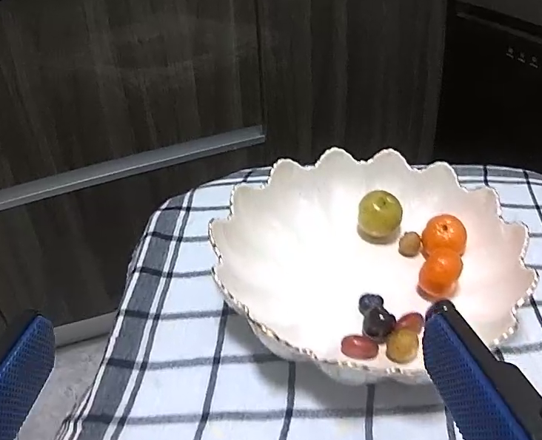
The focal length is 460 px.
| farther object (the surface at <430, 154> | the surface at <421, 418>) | The surface at <430, 154>. |
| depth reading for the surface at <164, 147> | 0.761 m. |
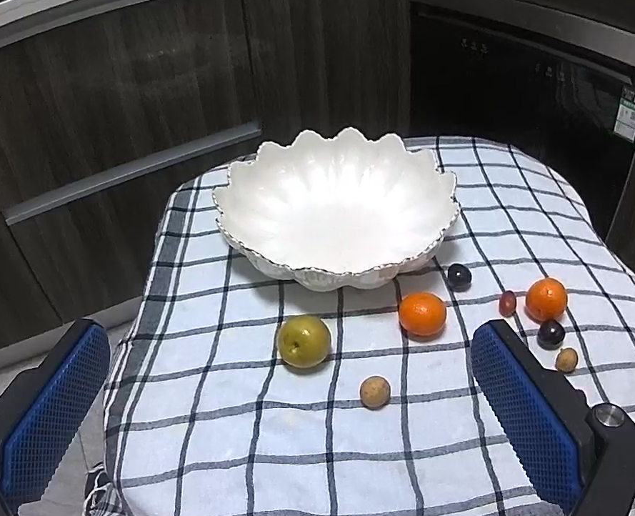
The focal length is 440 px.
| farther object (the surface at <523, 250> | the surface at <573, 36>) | The surface at <573, 36>. |
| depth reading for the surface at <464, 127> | 0.930 m. |
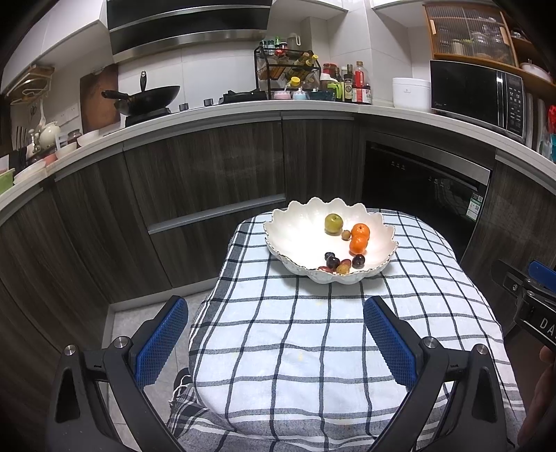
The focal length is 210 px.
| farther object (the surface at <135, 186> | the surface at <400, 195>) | The surface at <400, 195>. |
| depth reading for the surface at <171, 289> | 0.914 m. |
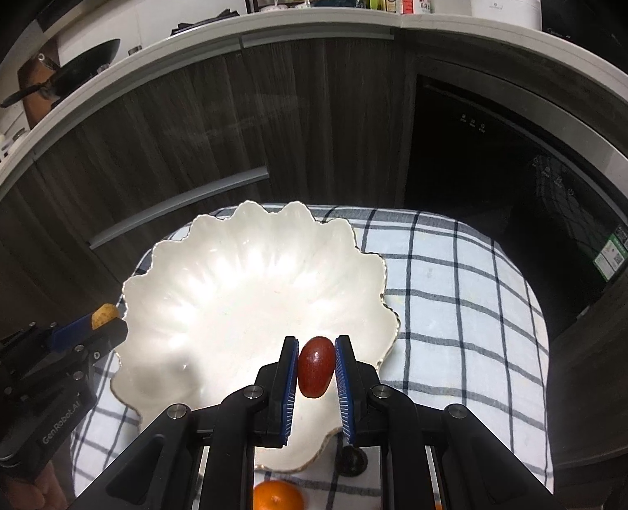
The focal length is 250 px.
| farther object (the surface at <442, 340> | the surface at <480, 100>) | The surface at <480, 100>. |
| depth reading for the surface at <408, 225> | 0.341 m. |
